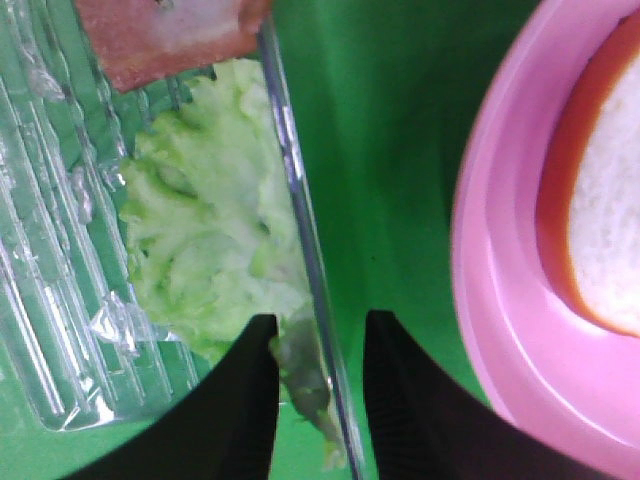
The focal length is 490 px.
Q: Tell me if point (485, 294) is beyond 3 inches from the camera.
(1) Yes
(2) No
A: 1
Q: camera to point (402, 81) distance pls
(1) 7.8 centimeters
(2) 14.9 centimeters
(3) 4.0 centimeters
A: 2
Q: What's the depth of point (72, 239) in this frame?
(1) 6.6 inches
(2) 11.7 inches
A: 1
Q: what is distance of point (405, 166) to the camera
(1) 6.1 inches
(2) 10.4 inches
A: 1
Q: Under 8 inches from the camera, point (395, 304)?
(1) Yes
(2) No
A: 1
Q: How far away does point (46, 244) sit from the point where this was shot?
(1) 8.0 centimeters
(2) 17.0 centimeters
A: 2
